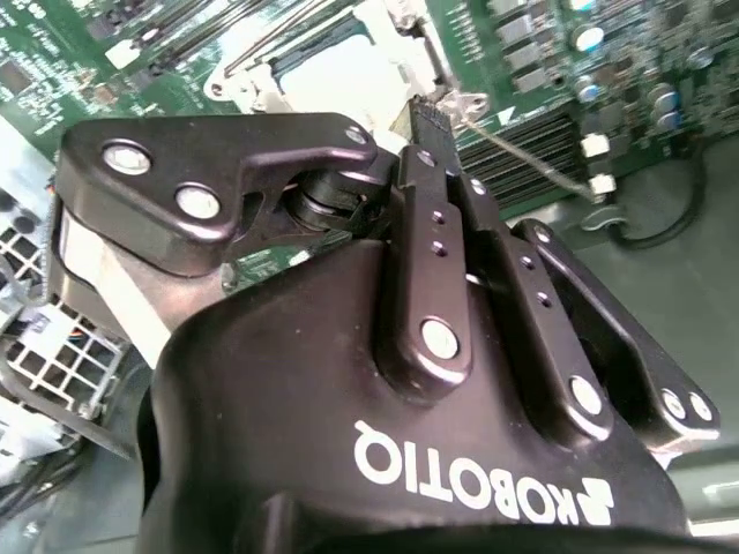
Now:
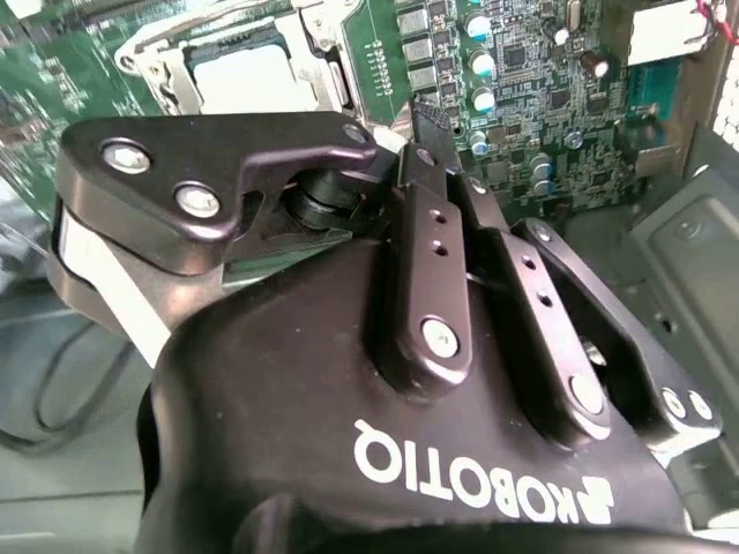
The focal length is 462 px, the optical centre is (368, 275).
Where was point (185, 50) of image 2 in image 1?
[270, 63]
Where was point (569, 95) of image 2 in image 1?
[688, 7]
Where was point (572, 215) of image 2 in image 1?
[708, 145]
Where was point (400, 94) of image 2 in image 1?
[490, 55]
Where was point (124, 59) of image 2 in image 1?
[213, 87]
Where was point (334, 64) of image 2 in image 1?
[420, 38]
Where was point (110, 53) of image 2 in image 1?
[200, 85]
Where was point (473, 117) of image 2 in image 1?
[576, 61]
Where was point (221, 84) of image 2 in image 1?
[309, 89]
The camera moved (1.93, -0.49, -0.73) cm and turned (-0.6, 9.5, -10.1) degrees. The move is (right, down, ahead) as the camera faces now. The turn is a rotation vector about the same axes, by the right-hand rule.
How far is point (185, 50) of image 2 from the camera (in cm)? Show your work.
Same point in image 1: (270, 63)
Lens distortion: small
Without the rotation = (270, 63) rotated by (0.6, -9.5, 10.1) degrees = (228, 26)
Parallax in x = 228 - 185 = 43 px
Pixels from centre = 228 - 368 = -140 px
Depth = (focal length * move right - pixels from centre * move ahead) / parallax = (462 * 1.93 - (-140) * (-0.73)) / 43 = (891.66 - 102.2) / 43 = 789.46 / 43 = 18.4 cm
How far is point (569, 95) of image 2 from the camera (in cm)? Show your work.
Same point in image 1: (688, 7)
Lens distortion: small
Without the rotation = (688, 7) rotated by (0.6, -9.5, 10.1) degrees = (624, 76)
Parallax in x = 624 - 569 = 55 px
Pixels from centre = 624 - 368 = 256 px
Depth = (focal length * move right - pixels from centre * move ahead) / parallax = (462 * 1.93 - 256 * (-0.73)) / 55 = (891.66 - (-186.88)) / 55 = 1078.54 / 55 = 19.6 cm
